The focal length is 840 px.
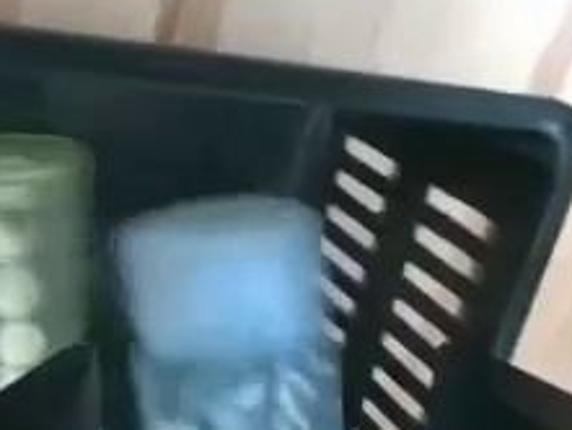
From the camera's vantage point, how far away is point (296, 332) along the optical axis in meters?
0.148

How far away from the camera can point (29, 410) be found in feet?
0.265

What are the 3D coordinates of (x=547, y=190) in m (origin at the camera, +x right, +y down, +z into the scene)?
(0.037, -0.003, 0.124)

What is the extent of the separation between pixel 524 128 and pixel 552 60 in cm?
7.2

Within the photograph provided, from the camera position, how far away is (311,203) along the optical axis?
176 millimetres

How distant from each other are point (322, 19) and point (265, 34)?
0.039 feet

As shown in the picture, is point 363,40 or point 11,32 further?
point 363,40

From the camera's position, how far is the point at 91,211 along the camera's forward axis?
15.7 centimetres

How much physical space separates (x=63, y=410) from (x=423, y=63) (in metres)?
0.116

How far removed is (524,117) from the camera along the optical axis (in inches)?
4.76

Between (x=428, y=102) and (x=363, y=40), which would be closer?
(x=428, y=102)

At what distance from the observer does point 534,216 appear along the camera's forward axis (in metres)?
0.126

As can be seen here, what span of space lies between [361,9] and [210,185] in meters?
0.045

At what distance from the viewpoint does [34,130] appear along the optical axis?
5.88 inches

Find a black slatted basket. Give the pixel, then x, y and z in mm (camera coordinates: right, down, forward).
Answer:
(456, 151), at (26, -10, 136)

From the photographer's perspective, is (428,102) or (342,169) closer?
(428,102)

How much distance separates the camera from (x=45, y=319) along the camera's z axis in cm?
14.3

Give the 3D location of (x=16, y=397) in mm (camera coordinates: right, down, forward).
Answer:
(-28, 19, 85)
